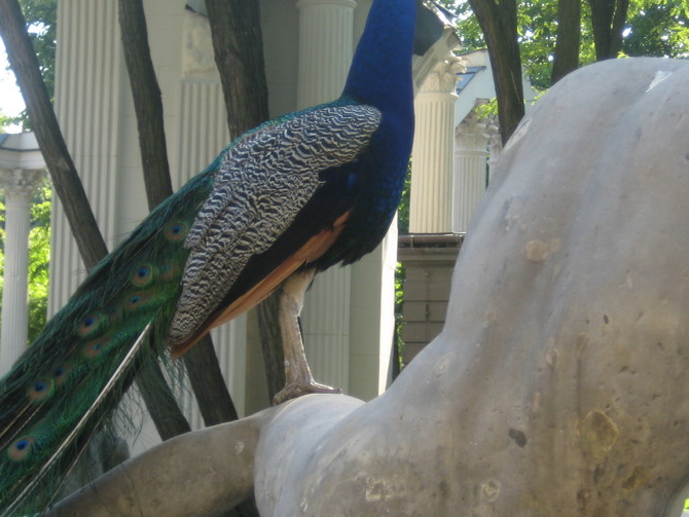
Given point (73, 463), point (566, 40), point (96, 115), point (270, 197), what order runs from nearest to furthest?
point (73, 463) → point (270, 197) → point (566, 40) → point (96, 115)

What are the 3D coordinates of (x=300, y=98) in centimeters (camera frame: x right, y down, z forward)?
(-34, -124, 1004)

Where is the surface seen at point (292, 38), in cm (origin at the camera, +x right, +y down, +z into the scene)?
(-42, -176, 1038)

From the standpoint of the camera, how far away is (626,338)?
2072mm

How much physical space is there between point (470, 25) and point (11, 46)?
7312 millimetres

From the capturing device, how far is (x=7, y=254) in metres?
21.0

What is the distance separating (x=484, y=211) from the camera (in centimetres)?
235

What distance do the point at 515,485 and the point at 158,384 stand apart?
1.65 meters

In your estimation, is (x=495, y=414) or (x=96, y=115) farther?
(x=96, y=115)

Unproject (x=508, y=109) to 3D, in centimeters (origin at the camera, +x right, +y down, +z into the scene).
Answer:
(93, -84, 735)

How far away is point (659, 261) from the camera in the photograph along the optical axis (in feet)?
6.75

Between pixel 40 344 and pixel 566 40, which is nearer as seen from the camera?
pixel 40 344

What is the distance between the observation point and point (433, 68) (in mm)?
14351

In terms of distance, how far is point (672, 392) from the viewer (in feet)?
6.77

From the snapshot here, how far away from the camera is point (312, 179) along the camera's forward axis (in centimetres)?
416

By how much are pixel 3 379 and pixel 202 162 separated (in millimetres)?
6555

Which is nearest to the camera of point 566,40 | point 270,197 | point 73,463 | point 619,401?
point 619,401

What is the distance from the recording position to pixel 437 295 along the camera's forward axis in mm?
11897

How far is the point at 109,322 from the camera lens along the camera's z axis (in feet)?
11.8

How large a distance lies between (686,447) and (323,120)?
236 cm

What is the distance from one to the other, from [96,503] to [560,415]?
1.33 m

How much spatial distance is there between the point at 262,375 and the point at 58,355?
6.97m

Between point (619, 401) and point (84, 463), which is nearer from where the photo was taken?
point (619, 401)
